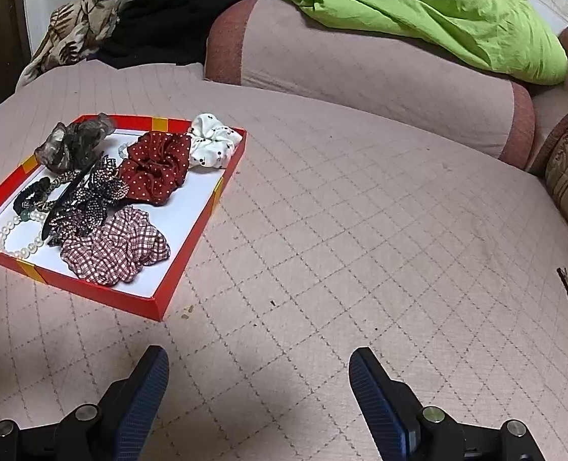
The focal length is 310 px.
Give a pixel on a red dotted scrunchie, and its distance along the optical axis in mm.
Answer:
(155, 165), 282 mm

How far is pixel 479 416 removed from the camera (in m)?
0.187

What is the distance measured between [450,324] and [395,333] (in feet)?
0.213

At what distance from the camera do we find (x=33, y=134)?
39.8 cm

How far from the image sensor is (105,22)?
0.615 metres

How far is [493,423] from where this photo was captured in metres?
0.182

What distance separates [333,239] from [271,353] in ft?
0.460

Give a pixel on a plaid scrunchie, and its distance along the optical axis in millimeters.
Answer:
[114, 246], 219 millimeters

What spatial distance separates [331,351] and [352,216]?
167mm

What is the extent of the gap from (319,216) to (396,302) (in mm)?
122

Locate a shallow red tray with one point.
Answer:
(151, 280)

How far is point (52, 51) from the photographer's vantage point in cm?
60.2

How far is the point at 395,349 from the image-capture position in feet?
0.749

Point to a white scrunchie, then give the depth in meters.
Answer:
[213,139], 0.350 meters

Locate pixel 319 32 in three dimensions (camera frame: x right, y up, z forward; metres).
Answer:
(0.082, 0.418, 0.555)

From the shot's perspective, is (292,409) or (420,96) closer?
(292,409)

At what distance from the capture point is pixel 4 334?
0.168 m

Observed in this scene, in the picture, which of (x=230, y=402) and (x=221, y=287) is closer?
(x=230, y=402)

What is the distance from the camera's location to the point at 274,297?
24.8 centimetres

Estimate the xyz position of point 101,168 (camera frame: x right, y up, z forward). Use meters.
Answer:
(-0.169, 0.063, 0.252)

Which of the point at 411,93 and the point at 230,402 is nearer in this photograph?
the point at 230,402
